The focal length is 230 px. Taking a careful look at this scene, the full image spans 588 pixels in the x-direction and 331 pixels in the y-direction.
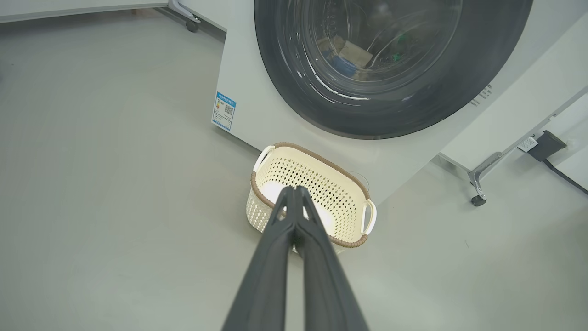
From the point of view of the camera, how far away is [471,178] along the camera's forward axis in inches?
45.07

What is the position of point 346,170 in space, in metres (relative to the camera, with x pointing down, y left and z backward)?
(0.029, -0.147, -0.636)

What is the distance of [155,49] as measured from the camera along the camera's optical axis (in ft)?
3.101

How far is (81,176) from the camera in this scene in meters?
0.473

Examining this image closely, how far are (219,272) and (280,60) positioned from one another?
0.464m

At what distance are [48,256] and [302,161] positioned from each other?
1.753ft

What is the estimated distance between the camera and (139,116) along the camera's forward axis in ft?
2.133

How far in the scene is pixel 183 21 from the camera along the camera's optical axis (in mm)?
1268

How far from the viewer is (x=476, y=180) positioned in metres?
1.135

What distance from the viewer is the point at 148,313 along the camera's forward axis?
14.18 inches

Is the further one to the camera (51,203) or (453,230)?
(453,230)

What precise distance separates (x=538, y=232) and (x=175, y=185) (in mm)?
1743

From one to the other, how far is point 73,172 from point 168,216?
23.0cm

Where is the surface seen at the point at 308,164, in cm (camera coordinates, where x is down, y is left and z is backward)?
(1.3, -4.0, -62.0)

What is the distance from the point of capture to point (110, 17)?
3.270 feet

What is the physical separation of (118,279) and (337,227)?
0.484 metres

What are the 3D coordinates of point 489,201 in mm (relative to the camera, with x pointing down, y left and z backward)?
(219, -1036, -1170)

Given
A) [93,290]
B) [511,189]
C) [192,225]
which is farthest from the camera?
[511,189]

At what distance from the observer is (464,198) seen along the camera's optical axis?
3.547 feet

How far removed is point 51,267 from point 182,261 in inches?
8.04

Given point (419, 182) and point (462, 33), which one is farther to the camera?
point (419, 182)

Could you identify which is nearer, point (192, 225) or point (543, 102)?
point (192, 225)

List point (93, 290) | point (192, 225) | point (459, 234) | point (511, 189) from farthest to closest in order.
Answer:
1. point (511, 189)
2. point (459, 234)
3. point (192, 225)
4. point (93, 290)
